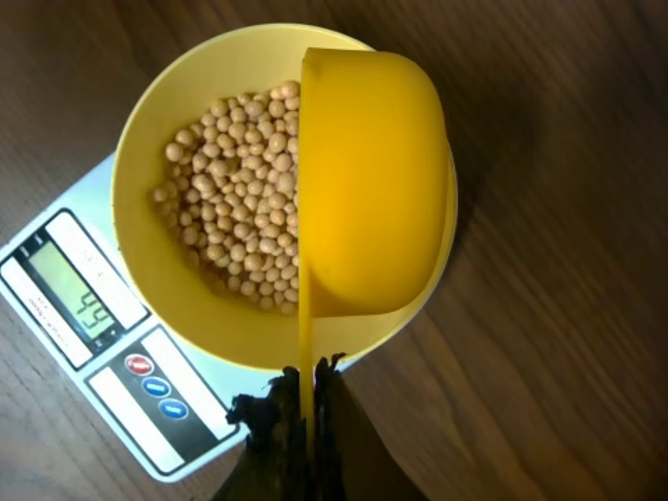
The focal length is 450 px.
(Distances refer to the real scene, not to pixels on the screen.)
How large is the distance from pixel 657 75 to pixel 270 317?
22.7 centimetres

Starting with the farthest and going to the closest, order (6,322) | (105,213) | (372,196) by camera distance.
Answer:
(6,322) > (105,213) > (372,196)

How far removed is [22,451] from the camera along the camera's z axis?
24.1 centimetres

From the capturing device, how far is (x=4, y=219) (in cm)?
22.6

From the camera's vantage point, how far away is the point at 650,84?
0.784 ft

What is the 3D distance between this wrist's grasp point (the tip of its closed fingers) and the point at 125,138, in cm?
11.0

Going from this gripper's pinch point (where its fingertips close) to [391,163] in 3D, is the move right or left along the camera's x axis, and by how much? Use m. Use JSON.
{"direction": "right", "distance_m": 0.019}

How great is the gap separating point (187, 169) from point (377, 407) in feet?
0.53

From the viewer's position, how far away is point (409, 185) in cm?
8.8

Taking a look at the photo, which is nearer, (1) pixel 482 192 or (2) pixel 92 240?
(2) pixel 92 240

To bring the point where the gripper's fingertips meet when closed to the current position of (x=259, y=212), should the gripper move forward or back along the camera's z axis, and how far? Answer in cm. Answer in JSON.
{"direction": "forward", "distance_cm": 9.5}

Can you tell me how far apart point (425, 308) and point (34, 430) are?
0.23 meters

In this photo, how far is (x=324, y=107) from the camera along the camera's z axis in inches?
3.44

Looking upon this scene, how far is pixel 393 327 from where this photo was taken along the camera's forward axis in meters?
0.16

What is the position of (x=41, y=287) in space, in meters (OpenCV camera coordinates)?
(-0.148, 0.019, 0.215)

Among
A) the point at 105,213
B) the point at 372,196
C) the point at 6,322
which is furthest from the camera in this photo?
the point at 6,322

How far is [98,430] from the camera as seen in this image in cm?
24.2

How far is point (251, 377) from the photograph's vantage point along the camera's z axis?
221 mm

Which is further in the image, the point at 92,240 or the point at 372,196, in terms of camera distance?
the point at 92,240

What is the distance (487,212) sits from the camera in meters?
0.24

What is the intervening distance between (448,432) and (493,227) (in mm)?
115

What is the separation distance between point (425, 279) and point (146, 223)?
0.11 metres

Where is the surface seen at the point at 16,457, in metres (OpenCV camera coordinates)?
(-0.181, 0.118, 0.241)

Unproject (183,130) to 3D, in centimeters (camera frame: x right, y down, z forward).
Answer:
(-5.9, -4.7, 17.2)

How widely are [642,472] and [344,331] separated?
0.21 meters

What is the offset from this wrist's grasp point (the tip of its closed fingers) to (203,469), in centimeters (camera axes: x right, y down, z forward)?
(-6.5, 8.9, 15.4)

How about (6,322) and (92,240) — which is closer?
(92,240)
